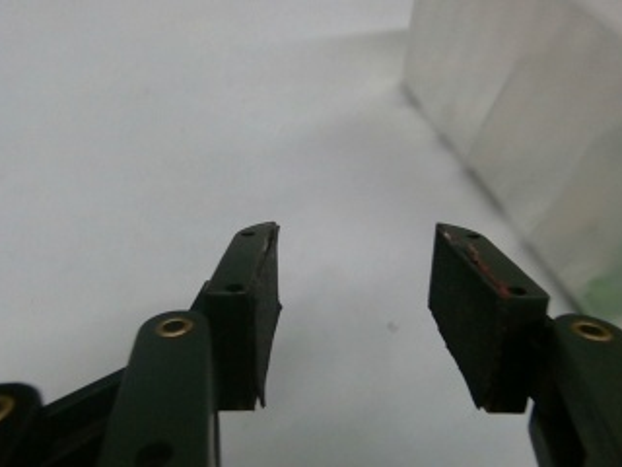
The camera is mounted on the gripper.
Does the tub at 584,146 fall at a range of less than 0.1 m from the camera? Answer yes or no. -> No.
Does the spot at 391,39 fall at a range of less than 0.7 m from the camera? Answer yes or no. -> Yes.
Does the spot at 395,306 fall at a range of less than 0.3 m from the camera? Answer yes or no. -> Yes.
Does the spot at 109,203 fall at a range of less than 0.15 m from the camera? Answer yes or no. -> No.
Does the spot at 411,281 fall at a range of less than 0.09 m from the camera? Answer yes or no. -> No.
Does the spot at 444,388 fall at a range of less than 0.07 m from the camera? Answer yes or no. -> No.
